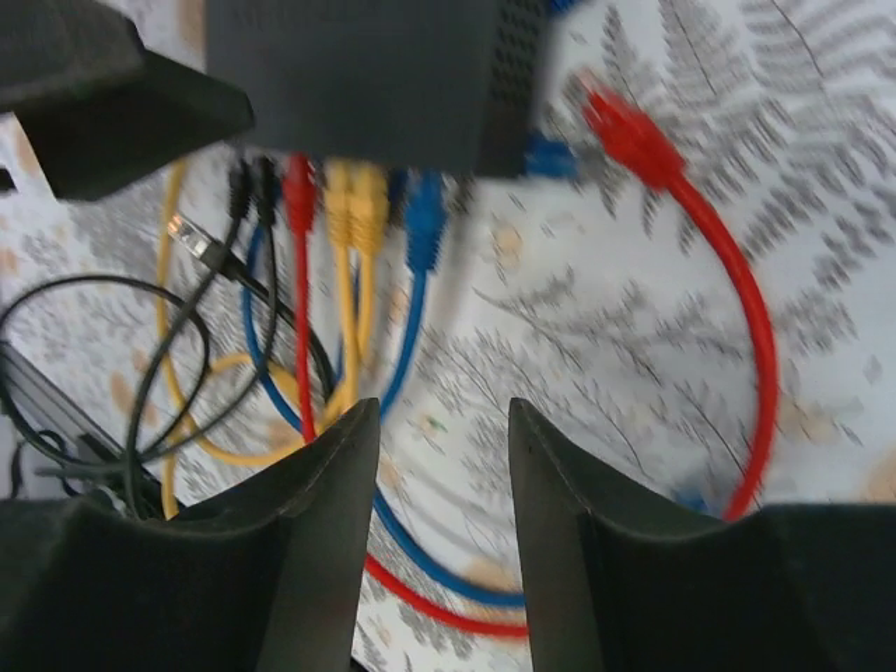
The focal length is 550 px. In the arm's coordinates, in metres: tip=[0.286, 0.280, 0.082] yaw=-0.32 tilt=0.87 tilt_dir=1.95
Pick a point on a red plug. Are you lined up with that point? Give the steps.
Red plug: pixel (633, 139)
Going straight down, the gripper lands at: (557, 358)
Error right in the picture ≈ 0.026 m
Error up in the picture ≈ 0.073 m
Picture right, in the arm's axes = (cos(yaw), sin(yaw)) = (cos(-0.32), sin(-0.32)) = (0.949, -0.315)
Picture up, in the arm's axes = (-sin(yaw), cos(yaw)) = (0.315, 0.949)
Move = error right × picture right + error up × picture up = 0.026 × (0.949, -0.315) + 0.073 × (0.315, 0.949) = (0.048, 0.061) m
New position = tip + move = (0.286, 0.280) + (0.048, 0.061) = (0.334, 0.341) m
Distance to move = √(0.048² + 0.061²) = 0.078 m
Lined up (within 0.02 m)? 0.078 ≥ 0.02, so no
